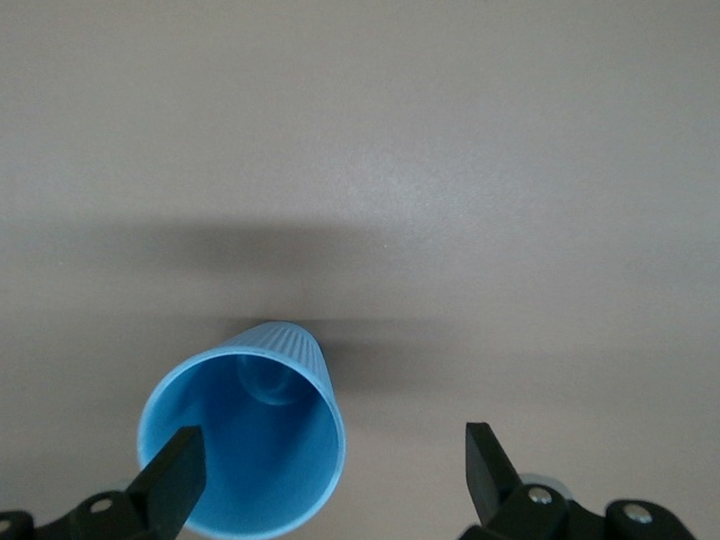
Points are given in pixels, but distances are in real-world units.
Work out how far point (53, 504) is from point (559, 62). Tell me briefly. About 16.8 inches apart.
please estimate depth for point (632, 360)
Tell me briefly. Point (632, 360) sits about 11.5 inches away.
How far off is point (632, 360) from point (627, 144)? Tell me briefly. Best guess: 5.5 inches.
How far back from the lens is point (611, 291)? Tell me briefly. It's about 11.2 inches away.
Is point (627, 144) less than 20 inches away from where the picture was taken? yes
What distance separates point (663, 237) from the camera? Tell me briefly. Looks like 11.1 inches.
